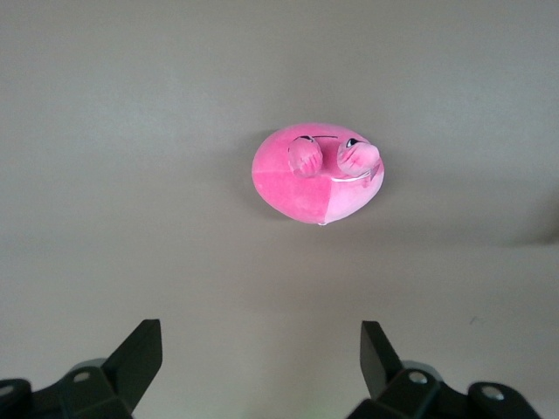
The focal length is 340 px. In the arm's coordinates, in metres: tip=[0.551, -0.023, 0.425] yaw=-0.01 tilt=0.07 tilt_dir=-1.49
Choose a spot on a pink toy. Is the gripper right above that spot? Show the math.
Pink toy: at (317, 172)
Spot straight below the gripper: (274, 210)
Error right in the image ≈ 0.054 m
Error up in the image ≈ 0.072 m
Image right, in the arm's axes = (cos(yaw), sin(yaw)) = (cos(-0.01), sin(-0.01)) = (1.000, -0.010)
Image up, in the arm's axes = (-sin(yaw), cos(yaw)) = (0.010, 1.000)
Move = error right · image right + error up · image up = 0.054 · (1.000, -0.010) + 0.072 · (0.010, 1.000) = (0.055, 0.071) m
Goal = tip + move = (0.551, -0.023) + (0.055, 0.071) = (0.606, 0.048) m
Distance to move = √(0.055² + 0.071²) = 0.090 m
Lined up (within 0.02 m)? 0.090 ≥ 0.02, so no
